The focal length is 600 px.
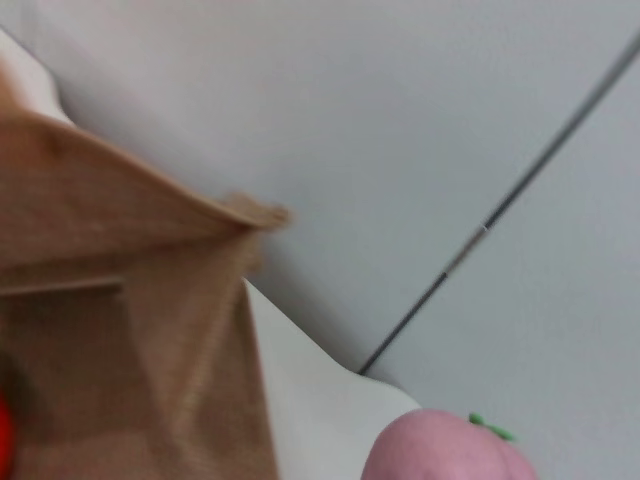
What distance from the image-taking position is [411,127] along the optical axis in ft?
1.15

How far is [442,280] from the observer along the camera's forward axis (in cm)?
38.6

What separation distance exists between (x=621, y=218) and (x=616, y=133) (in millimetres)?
43

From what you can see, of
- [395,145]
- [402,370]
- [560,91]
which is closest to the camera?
[560,91]

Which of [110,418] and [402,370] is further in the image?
[402,370]

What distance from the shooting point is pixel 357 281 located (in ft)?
1.42

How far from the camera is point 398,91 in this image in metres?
0.34

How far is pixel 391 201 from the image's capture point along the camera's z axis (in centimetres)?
38.2

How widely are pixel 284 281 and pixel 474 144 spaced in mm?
209

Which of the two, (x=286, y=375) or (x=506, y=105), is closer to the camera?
(x=506, y=105)

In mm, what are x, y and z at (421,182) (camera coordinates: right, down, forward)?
(57, -35, 362)

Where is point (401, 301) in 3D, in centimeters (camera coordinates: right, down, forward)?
(5.1, 4.1, 41.6)

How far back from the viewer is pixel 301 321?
49.3 cm

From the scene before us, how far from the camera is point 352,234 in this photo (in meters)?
0.42

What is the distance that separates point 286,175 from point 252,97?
0.06m

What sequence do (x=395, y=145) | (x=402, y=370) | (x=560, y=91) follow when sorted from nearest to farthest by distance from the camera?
(x=560, y=91) < (x=395, y=145) < (x=402, y=370)

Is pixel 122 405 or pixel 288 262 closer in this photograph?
pixel 122 405

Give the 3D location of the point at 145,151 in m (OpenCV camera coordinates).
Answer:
(-0.153, -0.076, 0.513)

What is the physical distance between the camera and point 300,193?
1.402 feet

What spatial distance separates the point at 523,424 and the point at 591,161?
0.609 feet

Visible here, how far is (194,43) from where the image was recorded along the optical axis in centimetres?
42.3

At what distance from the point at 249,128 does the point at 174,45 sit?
8.1cm

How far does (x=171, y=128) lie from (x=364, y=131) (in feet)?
0.60
